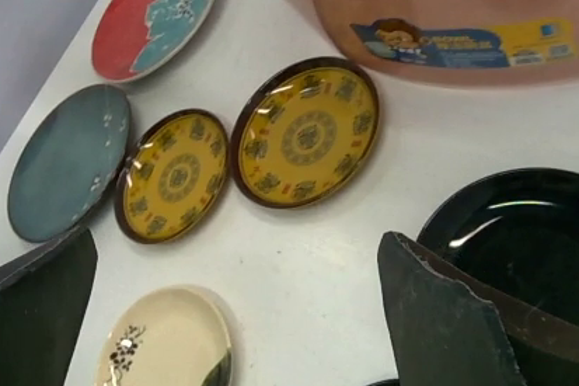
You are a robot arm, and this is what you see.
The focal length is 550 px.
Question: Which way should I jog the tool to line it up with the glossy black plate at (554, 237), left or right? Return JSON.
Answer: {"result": "right"}

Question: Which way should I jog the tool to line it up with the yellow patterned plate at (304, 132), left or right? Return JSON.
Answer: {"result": "right"}

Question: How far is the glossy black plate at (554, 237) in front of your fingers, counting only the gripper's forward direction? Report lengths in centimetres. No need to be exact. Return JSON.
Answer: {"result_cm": 11}

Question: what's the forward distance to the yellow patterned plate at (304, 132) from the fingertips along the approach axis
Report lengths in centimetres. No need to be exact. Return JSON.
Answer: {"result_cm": 27}

